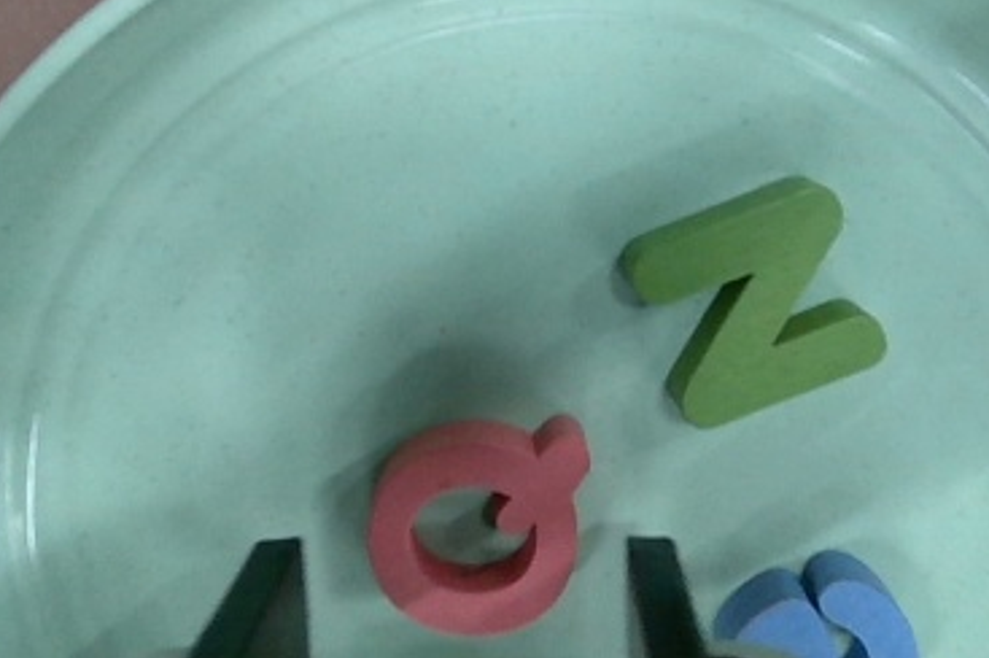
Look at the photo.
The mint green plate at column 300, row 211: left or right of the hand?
left
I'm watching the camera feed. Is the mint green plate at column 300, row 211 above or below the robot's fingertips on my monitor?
above
